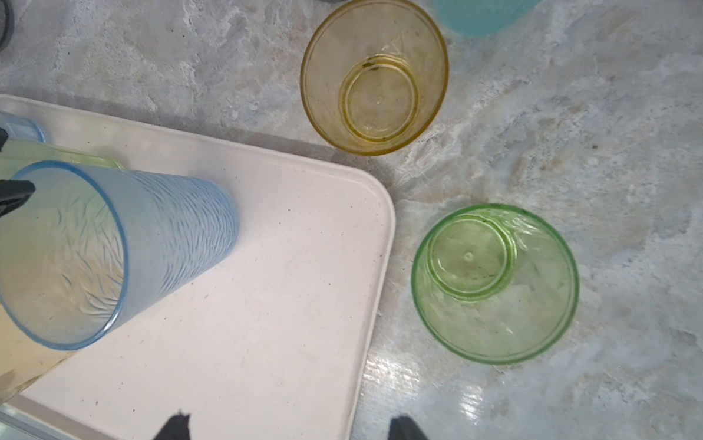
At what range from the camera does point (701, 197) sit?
266mm

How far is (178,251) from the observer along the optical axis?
206 mm

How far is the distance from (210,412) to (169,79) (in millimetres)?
258

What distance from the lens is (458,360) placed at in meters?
0.29

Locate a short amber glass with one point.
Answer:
[372, 75]

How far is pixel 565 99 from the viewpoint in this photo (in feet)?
0.89

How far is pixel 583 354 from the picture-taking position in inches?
11.11

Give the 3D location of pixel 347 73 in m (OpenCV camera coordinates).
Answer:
(-0.005, -0.096, 0.279)

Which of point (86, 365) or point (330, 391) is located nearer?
point (330, 391)

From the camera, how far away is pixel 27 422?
35.0cm

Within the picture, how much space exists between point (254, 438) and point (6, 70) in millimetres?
377

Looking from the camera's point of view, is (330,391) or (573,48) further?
(330,391)

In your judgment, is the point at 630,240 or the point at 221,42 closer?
the point at 630,240

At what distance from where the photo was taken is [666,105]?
264 millimetres

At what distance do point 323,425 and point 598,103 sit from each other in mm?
278

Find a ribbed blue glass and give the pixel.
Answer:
(153,239)

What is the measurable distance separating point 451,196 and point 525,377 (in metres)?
0.12

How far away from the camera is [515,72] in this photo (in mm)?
273

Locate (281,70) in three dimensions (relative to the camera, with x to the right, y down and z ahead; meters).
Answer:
(-0.055, -0.105, 0.292)
